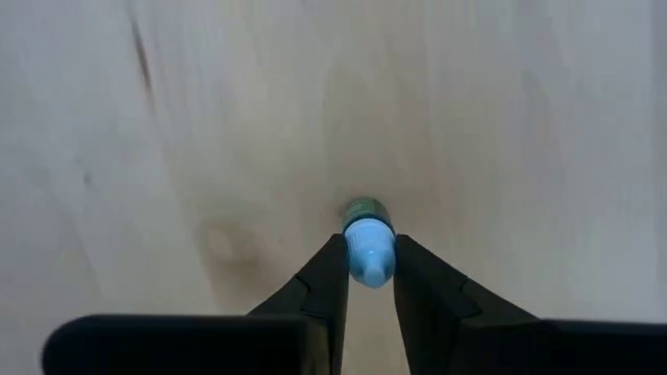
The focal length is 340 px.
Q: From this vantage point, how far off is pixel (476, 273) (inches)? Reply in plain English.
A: Roughly 5.6 inches.
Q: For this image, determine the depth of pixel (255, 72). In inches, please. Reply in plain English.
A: About 4.9 inches.
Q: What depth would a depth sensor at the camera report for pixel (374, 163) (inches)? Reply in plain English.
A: Maybe 5.2 inches.
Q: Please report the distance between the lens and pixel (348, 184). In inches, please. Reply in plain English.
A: It's about 5.3 inches away.
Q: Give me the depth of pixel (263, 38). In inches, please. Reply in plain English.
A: 4.8 inches, roughly.
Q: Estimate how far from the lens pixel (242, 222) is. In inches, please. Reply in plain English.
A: The camera is 5.4 inches from pixel (242, 222).
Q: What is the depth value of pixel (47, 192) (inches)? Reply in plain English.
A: About 5.3 inches from the camera.
